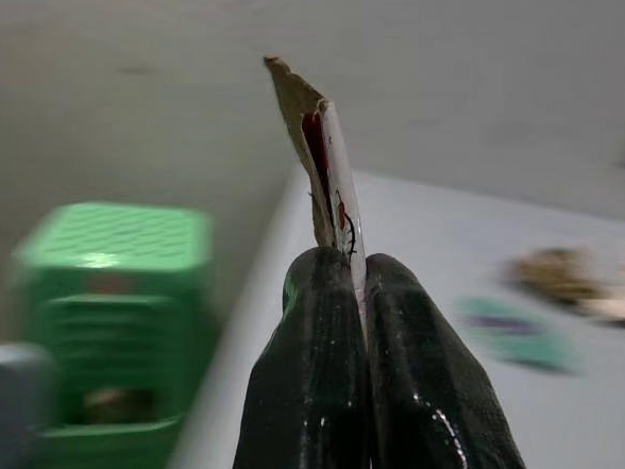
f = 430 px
Input: Give me the depth of the spot at (168, 145). Give it in mm. Return JSON.
Output: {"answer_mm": 915}
Input: What's the camera's distance to the spot at (313, 49)? Give it in mm. Return JSON.
Output: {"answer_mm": 856}
Input: What's the z-distance of the spot at (388, 122) from the camera? Give it in mm. Return JSON.
Output: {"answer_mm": 893}
Input: Say whether the spot at (212, 268) is located less than 2000 millimetres from the camera that shot this. Return JSON.
Output: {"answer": true}
Input: From the camera's point of view, is the spot at (180, 171) or the spot at (178, 315) farther away? Return JSON.
Output: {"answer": "spot at (180, 171)"}
Input: Estimate how far from the lens the spot at (78, 398) is. Give it in mm. Return JSON.
Output: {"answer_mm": 818}
